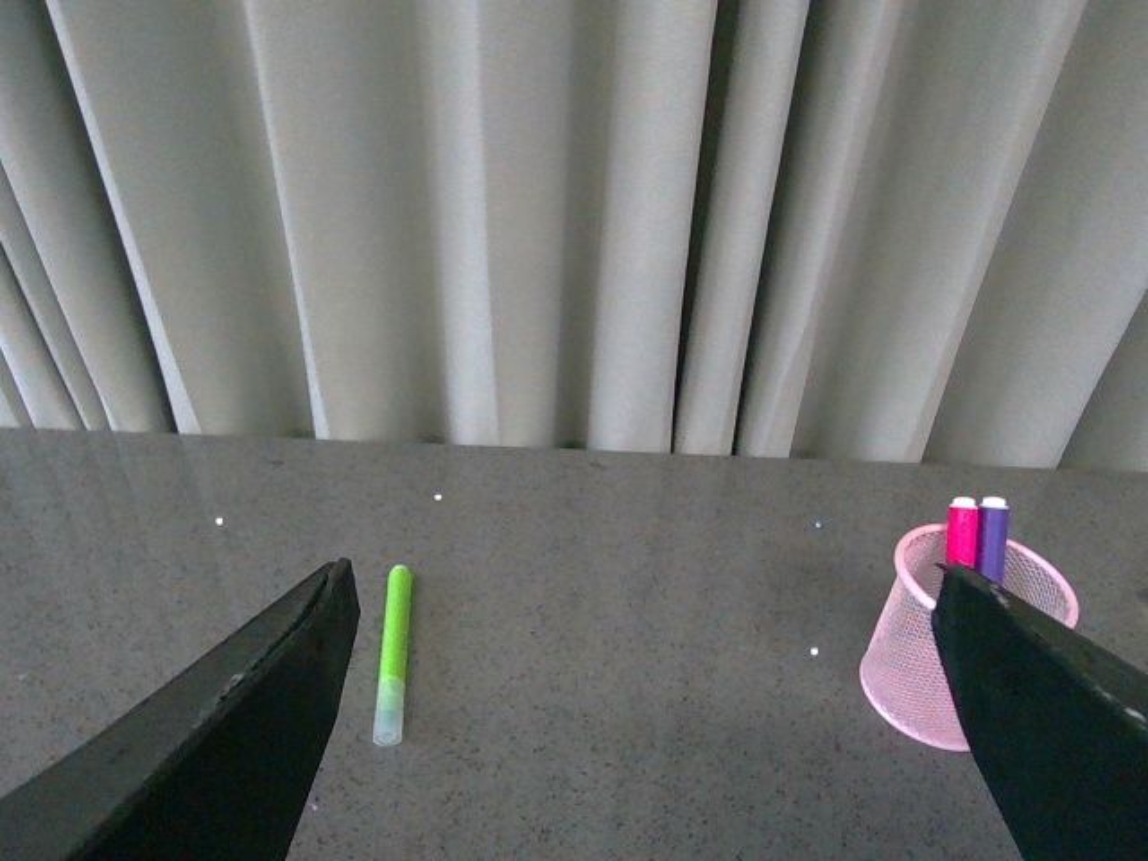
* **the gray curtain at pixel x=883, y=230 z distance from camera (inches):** 23.3
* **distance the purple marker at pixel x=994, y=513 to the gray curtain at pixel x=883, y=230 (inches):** 11.9
